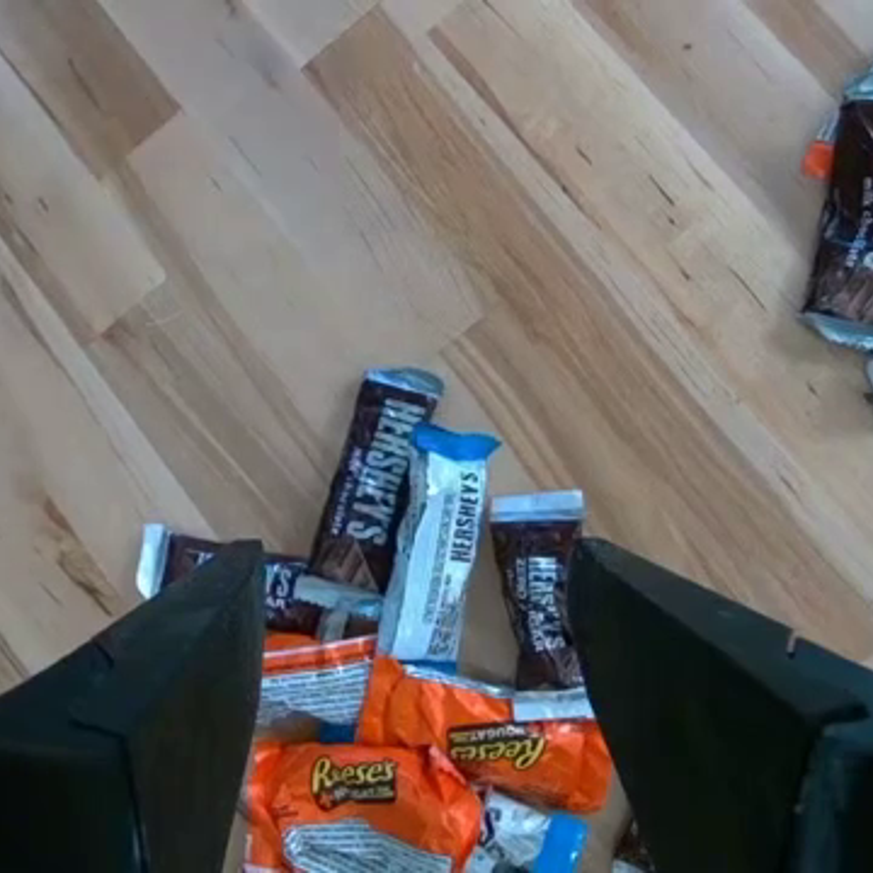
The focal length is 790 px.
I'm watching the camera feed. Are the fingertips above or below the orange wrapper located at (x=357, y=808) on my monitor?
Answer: above
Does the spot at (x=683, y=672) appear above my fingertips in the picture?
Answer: no
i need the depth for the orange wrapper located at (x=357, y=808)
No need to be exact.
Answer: roughly 25 centimetres
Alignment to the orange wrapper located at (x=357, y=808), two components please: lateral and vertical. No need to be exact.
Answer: left 1 centimetre, down 14 centimetres
